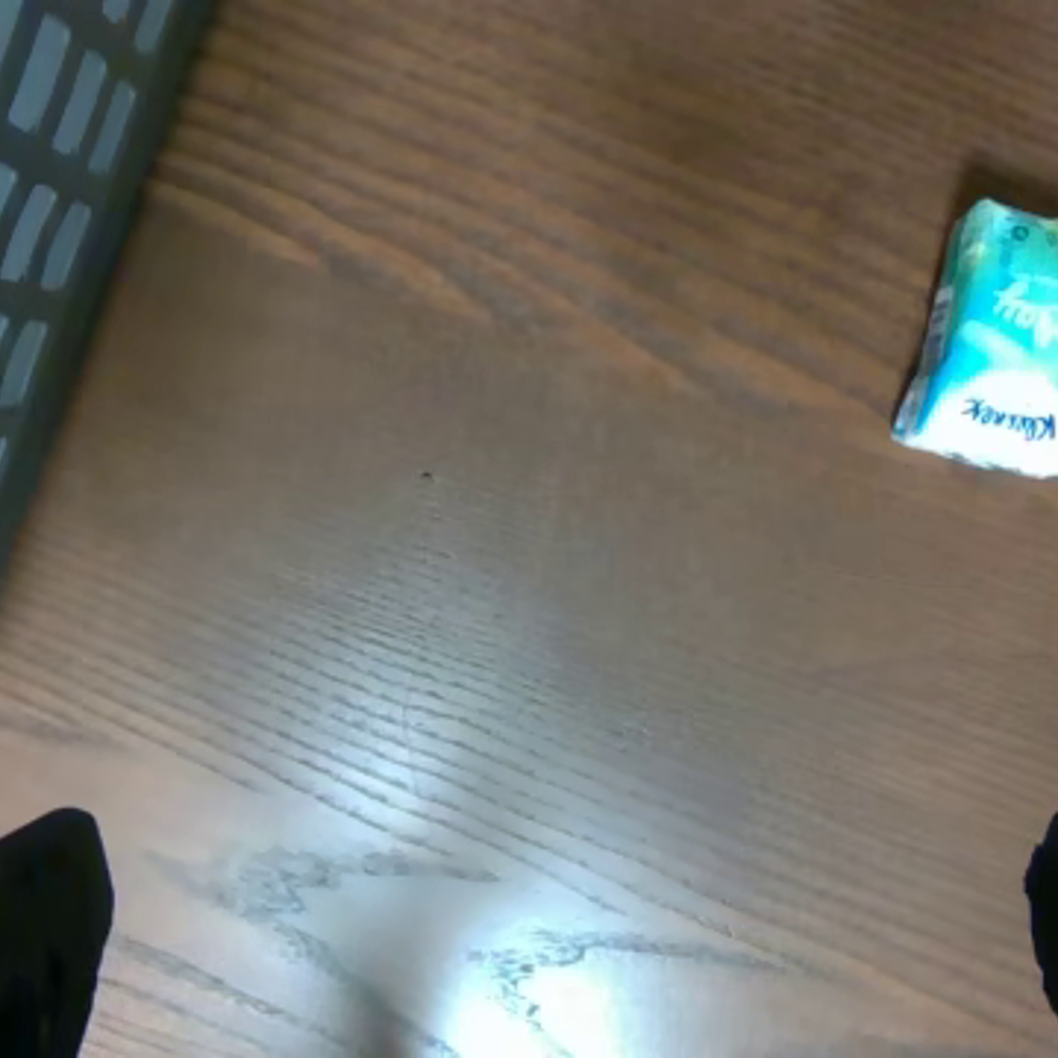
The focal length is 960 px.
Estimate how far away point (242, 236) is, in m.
0.321
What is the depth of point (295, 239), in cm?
32.1
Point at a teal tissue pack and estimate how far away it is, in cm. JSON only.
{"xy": [1027, 310], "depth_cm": 28.2}
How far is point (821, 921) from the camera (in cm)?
33.4
